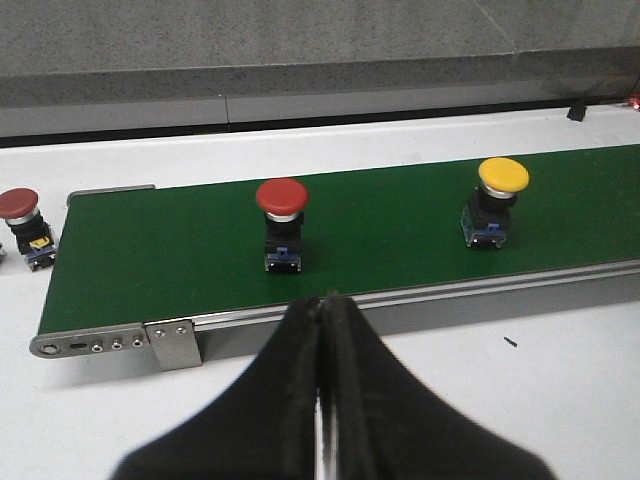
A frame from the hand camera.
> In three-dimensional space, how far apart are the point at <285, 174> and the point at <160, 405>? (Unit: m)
About 0.297 m.
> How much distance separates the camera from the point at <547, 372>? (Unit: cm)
About 43.3 cm.
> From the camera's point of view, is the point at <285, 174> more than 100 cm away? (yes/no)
No.
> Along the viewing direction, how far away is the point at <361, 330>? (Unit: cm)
About 9.3 cm.
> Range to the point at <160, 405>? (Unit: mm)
About 398 mm.
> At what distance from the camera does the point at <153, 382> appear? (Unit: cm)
About 41.2 cm.
